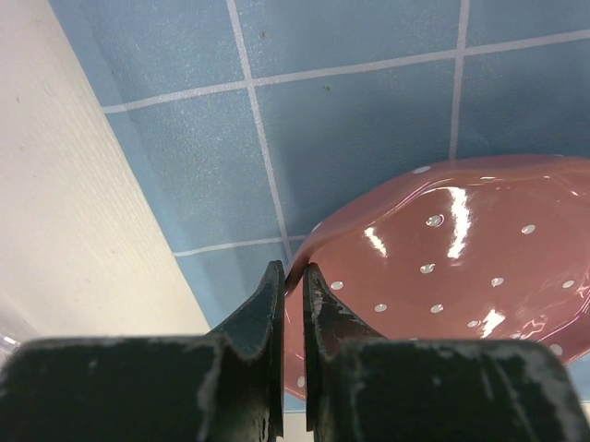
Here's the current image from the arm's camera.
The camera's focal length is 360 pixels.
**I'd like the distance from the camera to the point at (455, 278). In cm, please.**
Roughly 17.5 cm.

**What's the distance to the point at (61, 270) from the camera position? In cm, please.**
Roughly 21.8 cm.

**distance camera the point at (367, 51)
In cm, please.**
Roughly 13.6 cm.

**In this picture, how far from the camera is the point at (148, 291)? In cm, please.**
Roughly 22.6 cm.

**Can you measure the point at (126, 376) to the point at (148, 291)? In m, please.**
Roughly 0.210 m.

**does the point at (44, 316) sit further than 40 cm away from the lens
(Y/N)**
N.

